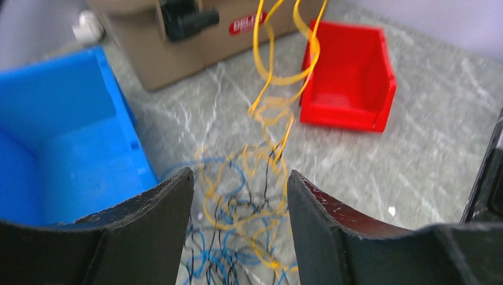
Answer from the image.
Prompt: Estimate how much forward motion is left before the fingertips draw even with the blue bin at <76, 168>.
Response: Something like 0.107 meters.

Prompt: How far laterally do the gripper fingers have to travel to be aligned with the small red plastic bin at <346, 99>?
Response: It comes to 0.165 meters to the right.

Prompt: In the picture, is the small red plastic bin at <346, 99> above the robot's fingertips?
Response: Yes.

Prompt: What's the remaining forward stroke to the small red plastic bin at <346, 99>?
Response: I'd say 0.252 meters.

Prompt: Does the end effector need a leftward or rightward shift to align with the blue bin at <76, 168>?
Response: Left!

